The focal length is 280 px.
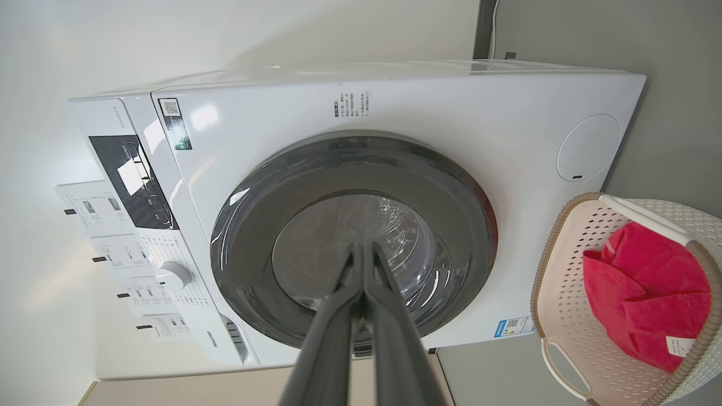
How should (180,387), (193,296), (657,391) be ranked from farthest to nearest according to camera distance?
(180,387) > (193,296) > (657,391)

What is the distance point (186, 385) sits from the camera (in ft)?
3.724

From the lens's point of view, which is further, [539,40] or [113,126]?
[539,40]

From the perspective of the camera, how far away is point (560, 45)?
55.9 centimetres

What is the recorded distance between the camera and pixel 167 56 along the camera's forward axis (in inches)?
28.06

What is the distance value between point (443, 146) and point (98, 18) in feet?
2.979

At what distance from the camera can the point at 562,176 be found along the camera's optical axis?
45.2cm

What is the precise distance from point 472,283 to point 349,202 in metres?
0.282

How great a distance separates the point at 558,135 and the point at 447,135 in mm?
179

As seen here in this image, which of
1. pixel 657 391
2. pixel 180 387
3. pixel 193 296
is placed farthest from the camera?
pixel 180 387

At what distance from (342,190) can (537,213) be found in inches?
13.92

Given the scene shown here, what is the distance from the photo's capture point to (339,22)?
2.297ft

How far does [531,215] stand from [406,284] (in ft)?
0.877

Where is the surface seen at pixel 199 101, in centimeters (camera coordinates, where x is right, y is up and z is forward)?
(-21.1, 13.7, 35.9)

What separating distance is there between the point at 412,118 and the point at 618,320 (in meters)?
0.434

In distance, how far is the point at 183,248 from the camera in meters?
0.480

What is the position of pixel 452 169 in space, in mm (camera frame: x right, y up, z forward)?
(130, 49, 384)

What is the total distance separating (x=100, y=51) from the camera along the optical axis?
2.263 feet

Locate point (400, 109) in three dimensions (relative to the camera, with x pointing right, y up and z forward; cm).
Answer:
(5.6, 13.3, 38.1)

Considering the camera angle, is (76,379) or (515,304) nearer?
(515,304)

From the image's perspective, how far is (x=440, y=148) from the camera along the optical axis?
411 millimetres

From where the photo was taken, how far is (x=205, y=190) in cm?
42.2

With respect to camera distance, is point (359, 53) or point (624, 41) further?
point (359, 53)
